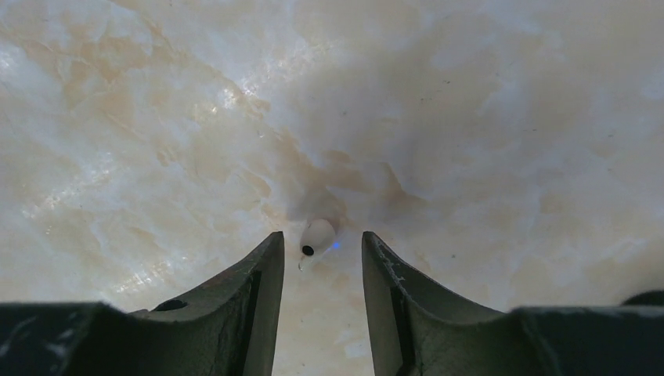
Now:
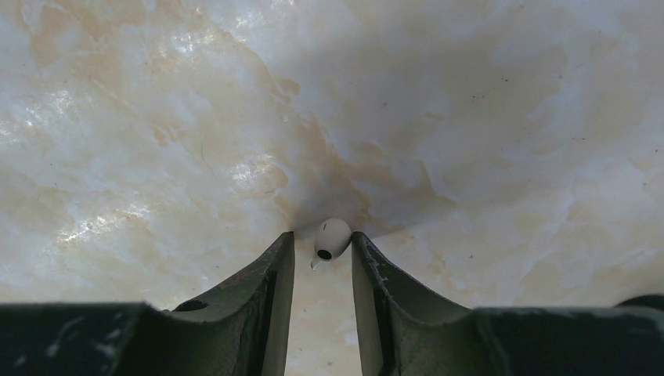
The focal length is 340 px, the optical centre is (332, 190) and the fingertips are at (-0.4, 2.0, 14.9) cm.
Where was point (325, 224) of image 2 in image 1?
[310, 224]
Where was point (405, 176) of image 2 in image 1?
[375, 179]
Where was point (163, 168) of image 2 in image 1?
[165, 185]
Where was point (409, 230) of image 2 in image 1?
[388, 232]
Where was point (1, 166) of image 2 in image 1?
[39, 190]
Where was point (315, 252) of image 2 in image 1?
[301, 253]
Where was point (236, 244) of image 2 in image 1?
[231, 253]
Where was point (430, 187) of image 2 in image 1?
[399, 188]
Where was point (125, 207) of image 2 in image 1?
[136, 224]
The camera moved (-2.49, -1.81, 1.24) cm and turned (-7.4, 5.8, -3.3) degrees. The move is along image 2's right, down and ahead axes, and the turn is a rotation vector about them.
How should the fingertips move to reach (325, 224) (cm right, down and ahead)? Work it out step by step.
Same point in image 1: (310, 224)
Lens distortion: small
Corrected for the turn = (310, 224) rotated by (7.4, -5.8, 3.3) degrees = (275, 178)
Shift in x = 275 - 325 = -50 px
Pixels from centre = 275 - 332 = -57 px
Depth = (focal length * move right - pixels from centre * move ahead) / shift = (340 * (-2.49) - (-57) * 1.24) / (-50) = (-846.6 - (-70.68)) / (-50) = -775.92 / (-50) = 15.5 cm
Right of the camera = (x - centre x) * depth / focal length = (325 - 332) * 15.5 / 340 = -0.3 cm
Down from the camera = (y - centre y) * depth / focal length = (224 - 190) * 15.5 / 340 = 1.6 cm
From the fingertips = (right, down, depth) - fingertips = (-0.3, 1.6, 15.5) - (-0.4, 2.0, 14.9) = (0.1, -0.4, 0.6) cm
Between the fingers? maybe
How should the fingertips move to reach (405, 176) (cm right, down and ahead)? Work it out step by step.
Same point in image 1: (375, 179)
Lens distortion: small
Corrected for the turn = (375, 179) rotated by (7.4, -5.8, 3.3) degrees = (342, 136)
Shift in x = 342 - 405 = -63 px
Pixels from centre = 342 - 332 = 10 px
Depth = (focal length * move right - pixels from centre * move ahead) / shift = (340 * (-2.49) - 10 * 1.24) / (-63) = (-846.6 - 12.4) / (-63) = -859 / (-63) = 13.6 cm
Right of the camera = (x - centre x) * depth / focal length = (405 - 332) * 13.6 / 340 = 2.9 cm
Down from the camera = (y - centre y) * depth / focal length = (176 - 190) * 13.6 / 340 = -0.6 cm
From the fingertips = (right, down, depth) - fingertips = (2.9, -0.6, 13.6) - (-0.4, 2.0, 14.9) = (3.3, -2.6, -1.3) cm
Between the fingers? no
